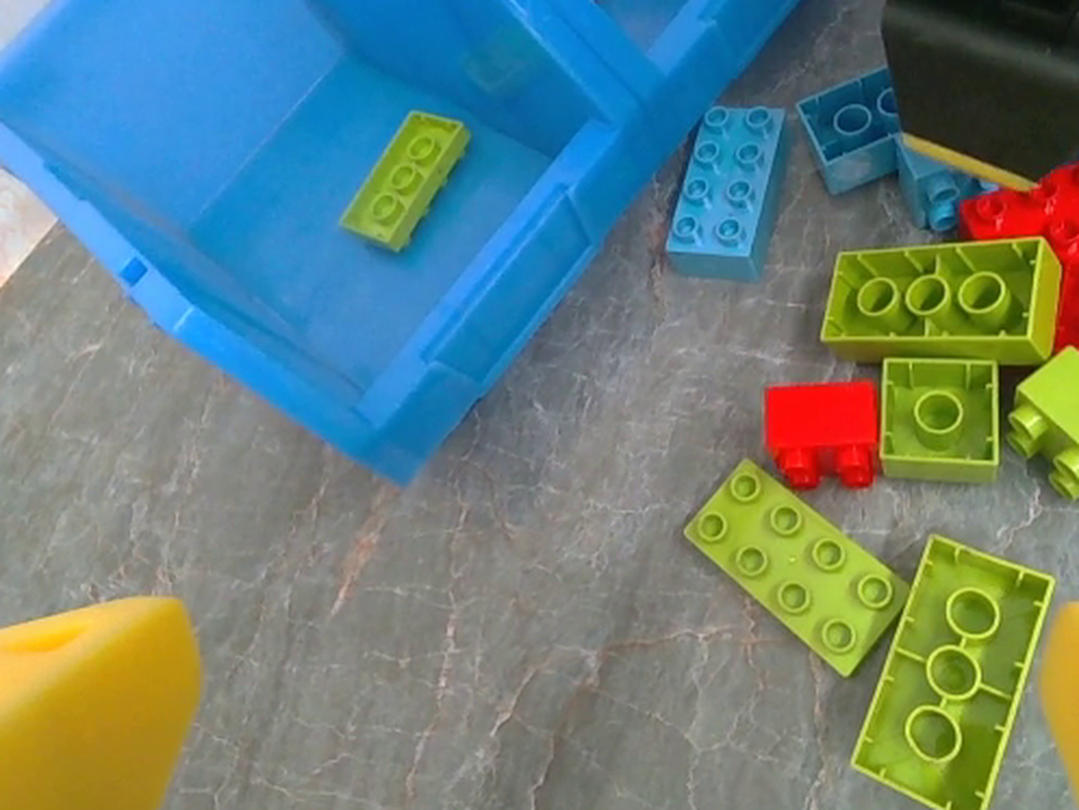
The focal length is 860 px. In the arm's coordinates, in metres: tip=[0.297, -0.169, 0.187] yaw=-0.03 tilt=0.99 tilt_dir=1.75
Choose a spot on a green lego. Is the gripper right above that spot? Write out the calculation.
Green lego: at (947, 700)
Spot straight below the gripper: (819, 734)
Gap right in the picture ≈ 0.035 m
Gap up in the picture ≈ 0.006 m
Picture right, in the arm's axes = (cos(yaw), sin(yaw)) = (cos(-0.03), sin(-0.03)) = (1.000, -0.030)
Picture up, in the arm's axes = (-sin(yaw), cos(yaw)) = (0.030, 1.000)
Move = gap right × picture right + gap up × picture up = 0.035 × (1.000, -0.030) + 0.006 × (0.030, 1.000) = (0.035, 0.005) m
Target = tip + move = (0.297, -0.169) + (0.035, 0.005) = (0.332, -0.164) m
Length of the move = √(0.035² + 0.005²) = 0.035 m
Lined up (within 0.02 m)? 0.035 ≥ 0.02, so no
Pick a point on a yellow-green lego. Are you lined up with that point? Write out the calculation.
Yellow-green lego: at (980, 300)
Spot straight below the gripper: (819, 734)
Gap right in the picture ≈ 0.065 m
Gap up in the picture ≈ 0.116 m
Picture right, in the arm's axes = (cos(yaw), sin(yaw)) = (cos(-0.03), sin(-0.03)) = (1.000, -0.030)
Picture up, in the arm's axes = (-sin(yaw), cos(yaw)) = (0.030, 1.000)
Move = gap right × picture right + gap up × picture up = 0.065 × (1.000, -0.030) + 0.116 × (0.030, 1.000) = (0.068, 0.114) m
Target = tip + move = (0.297, -0.169) + (0.068, 0.114) = (0.365, -0.055) m
Length of the move = √(0.068² + 0.114²) = 0.133 m
Lined up (within 0.02 m)? 0.133 ≥ 0.02, so no
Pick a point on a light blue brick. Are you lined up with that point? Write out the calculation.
Light blue brick: at (726, 211)
Spot straight below the gripper: (819, 734)
Gap right in the picture ≈ -0.010 m
Gap up in the picture ≈ 0.169 m
Picture right, in the arm's axes = (cos(yaw), sin(yaw)) = (cos(-0.03), sin(-0.03)) = (1.000, -0.030)
Picture up, in the arm's axes = (-sin(yaw), cos(yaw)) = (0.030, 1.000)
Move = gap right × picture right + gap up × picture up = -0.010 × (1.000, -0.030) + 0.169 × (0.030, 1.000) = (-0.005, 0.169) m
Target = tip + move = (0.297, -0.169) + (-0.005, 0.169) = (0.292, 0.000) m
Length of the move = √((-0.005)² + 0.169²) = 0.169 m
Lined up (within 0.02 m)? 0.169 ≥ 0.02, so no
